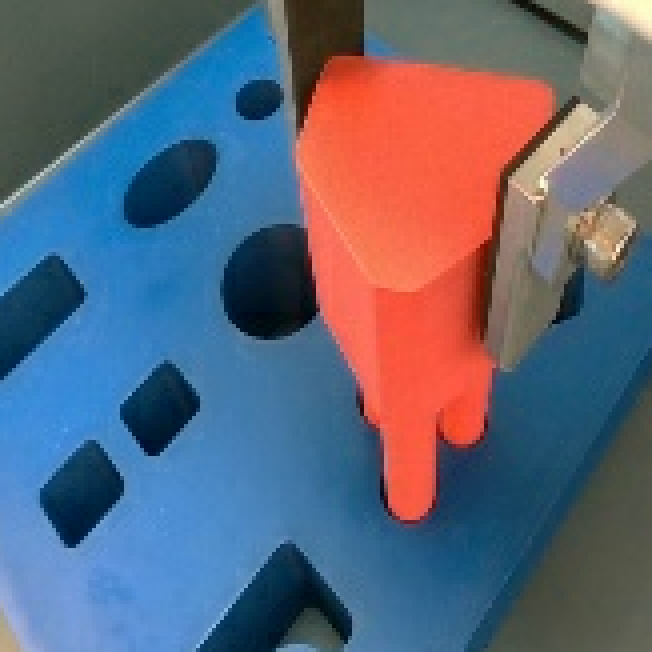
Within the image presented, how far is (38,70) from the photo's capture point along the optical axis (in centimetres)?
34.9

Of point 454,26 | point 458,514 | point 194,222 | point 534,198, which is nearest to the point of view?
point 534,198

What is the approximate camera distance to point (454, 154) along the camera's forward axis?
12.6 cm

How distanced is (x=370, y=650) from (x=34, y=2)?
0.30 m

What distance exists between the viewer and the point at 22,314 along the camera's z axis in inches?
10.55

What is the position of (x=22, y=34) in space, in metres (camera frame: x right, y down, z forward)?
(-0.156, -0.113, 0.338)

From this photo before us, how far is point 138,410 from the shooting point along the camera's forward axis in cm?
23.3

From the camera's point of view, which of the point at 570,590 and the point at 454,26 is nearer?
the point at 570,590

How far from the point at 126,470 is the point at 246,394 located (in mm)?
44

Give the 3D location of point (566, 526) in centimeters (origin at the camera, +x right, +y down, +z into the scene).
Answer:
(9.4, 5.9, 23.5)

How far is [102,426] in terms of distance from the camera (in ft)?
0.73

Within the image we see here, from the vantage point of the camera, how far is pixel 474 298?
0.13 metres

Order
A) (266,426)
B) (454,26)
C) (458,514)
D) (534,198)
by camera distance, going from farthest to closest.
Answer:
(454,26) > (266,426) > (458,514) > (534,198)

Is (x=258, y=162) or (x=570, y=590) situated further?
(x=258, y=162)

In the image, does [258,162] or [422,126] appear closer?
[422,126]

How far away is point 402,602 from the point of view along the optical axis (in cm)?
18.3

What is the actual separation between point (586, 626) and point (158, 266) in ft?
0.63

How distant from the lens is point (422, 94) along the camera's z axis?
0.14 metres

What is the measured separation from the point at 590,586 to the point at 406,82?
16.4 centimetres

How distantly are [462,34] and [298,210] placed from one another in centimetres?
18.0

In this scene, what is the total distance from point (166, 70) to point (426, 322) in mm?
315

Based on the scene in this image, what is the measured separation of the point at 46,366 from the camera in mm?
239

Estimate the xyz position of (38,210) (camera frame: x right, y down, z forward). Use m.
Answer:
(-0.121, -0.037, 0.277)
